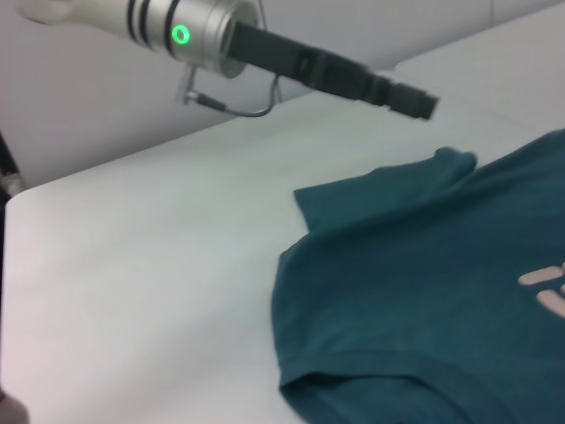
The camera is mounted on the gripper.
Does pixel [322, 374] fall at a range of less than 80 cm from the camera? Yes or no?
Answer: Yes.
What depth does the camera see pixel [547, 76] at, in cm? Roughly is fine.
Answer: 72 cm.
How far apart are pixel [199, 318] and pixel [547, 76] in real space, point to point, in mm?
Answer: 523 mm.
